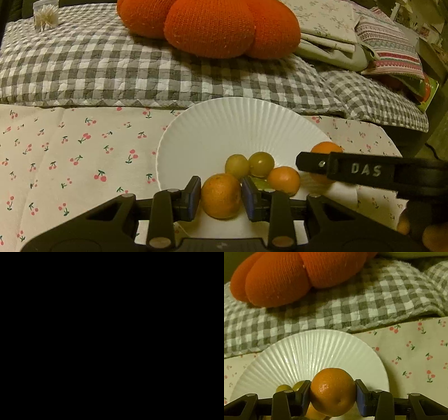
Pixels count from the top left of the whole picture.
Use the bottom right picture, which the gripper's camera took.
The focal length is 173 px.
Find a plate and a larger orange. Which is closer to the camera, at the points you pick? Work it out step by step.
Plate: at (310, 353), depth ≈ 25.1 cm
Larger orange: at (332, 395), depth ≈ 11.3 cm
Compare the depths: 11.3 < 25.1
Closer: larger orange
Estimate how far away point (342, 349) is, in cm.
22.9
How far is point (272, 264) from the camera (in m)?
0.265
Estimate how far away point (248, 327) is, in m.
0.328
